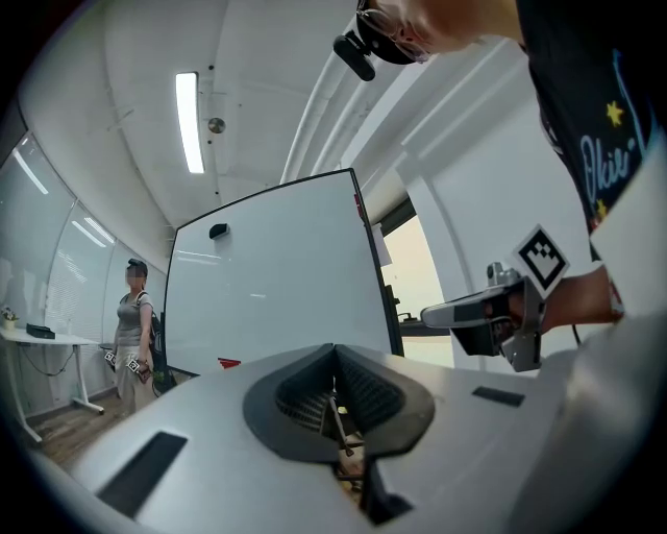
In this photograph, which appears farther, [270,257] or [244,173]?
[244,173]

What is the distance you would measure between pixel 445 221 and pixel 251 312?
34.85 inches

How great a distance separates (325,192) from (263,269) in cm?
43.8

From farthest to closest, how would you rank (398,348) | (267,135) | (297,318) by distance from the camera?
(267,135)
(297,318)
(398,348)

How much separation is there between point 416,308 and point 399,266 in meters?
0.345

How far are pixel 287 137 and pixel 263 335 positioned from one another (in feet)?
7.826

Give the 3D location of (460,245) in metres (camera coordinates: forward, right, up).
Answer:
(0.536, 0.520, 0.084)

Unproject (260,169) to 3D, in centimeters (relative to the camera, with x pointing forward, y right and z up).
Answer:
(217.5, -117.6, 156.5)

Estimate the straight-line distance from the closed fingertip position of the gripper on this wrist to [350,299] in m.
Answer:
0.429

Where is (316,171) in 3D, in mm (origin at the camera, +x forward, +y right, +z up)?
(1025, -118, 680)

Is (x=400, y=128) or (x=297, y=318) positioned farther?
(x=400, y=128)

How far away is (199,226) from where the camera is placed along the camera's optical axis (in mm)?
772

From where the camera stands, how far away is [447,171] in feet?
1.838

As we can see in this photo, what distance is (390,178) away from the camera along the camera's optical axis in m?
0.882

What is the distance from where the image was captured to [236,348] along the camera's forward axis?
0.542m

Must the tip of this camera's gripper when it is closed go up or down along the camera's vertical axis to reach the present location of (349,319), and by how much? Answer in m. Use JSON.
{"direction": "down", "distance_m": 0.128}

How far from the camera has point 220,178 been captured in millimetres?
2162

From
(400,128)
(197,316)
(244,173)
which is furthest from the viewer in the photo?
(244,173)

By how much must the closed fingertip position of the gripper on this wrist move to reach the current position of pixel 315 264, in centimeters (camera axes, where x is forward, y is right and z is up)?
(47.8, -7.4, 6.0)

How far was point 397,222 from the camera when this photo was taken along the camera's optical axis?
1161mm

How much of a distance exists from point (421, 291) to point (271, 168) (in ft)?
8.747

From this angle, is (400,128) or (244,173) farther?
(244,173)

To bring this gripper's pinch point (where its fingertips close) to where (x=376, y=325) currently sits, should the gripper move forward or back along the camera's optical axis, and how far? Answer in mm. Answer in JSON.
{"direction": "forward", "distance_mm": 382}

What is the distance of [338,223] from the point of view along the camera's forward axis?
0.620 meters

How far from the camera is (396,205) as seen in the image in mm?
1144

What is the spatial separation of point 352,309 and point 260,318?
0.359 m

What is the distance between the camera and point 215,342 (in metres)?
0.562
